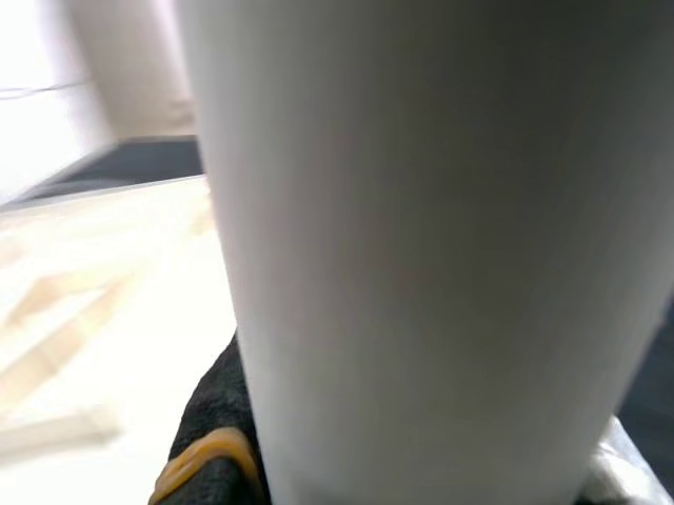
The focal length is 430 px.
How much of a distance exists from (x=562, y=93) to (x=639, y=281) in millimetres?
24

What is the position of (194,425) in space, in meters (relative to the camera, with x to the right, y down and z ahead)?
(-0.022, 0.028, 0.064)

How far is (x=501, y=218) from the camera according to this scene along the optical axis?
0.139 feet

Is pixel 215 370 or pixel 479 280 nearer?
pixel 479 280

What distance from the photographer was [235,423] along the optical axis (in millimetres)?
65

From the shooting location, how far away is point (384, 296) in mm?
48

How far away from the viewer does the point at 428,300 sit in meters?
0.047

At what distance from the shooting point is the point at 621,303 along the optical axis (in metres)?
0.049

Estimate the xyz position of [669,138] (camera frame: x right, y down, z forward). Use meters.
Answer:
(0.032, -0.010, 0.041)

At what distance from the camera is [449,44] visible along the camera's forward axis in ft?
0.123

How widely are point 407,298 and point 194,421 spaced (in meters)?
0.040

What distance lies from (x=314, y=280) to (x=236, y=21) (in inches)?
1.11

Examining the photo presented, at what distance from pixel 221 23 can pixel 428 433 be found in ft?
0.180

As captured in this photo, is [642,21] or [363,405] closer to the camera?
[642,21]

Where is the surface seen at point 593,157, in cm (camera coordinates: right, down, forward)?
(2.5, -0.8, 4.1)

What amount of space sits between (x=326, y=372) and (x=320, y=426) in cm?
1.0

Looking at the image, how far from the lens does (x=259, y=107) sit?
0.044 m

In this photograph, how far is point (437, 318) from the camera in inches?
1.89

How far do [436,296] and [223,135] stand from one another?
3.0 centimetres

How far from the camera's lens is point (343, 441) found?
2.35 inches
